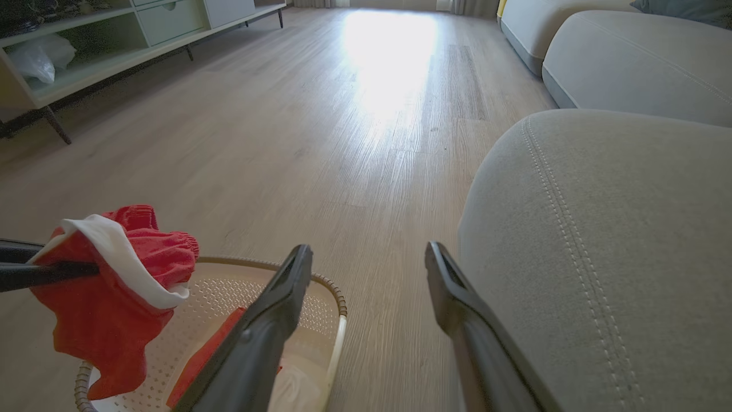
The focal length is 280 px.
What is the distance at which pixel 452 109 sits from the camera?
1.158 metres

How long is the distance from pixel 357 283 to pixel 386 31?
225.4 centimetres

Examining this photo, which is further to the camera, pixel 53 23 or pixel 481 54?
pixel 481 54

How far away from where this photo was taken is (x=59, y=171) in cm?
86.4

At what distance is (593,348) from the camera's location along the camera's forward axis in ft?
0.549

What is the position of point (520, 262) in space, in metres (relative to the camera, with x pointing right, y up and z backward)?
(0.145, -0.052, -0.264)

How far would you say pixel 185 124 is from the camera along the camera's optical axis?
1078 mm

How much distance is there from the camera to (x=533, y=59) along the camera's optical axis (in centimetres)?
137.7

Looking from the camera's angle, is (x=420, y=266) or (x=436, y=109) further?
(x=436, y=109)

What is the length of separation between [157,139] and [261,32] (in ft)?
5.433

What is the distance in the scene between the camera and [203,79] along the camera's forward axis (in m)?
1.446

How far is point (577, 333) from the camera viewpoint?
0.180m

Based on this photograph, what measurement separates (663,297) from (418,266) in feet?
1.464

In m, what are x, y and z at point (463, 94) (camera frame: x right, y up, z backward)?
(0.443, 0.510, -1.278)

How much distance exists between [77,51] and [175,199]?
1.004 m

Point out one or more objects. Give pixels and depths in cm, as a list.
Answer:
- seat [600,228]: 21.1 cm
- basket [337,303]: 37.7 cm

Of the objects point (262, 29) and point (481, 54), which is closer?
point (481, 54)

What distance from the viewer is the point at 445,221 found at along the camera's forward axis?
0.698 metres
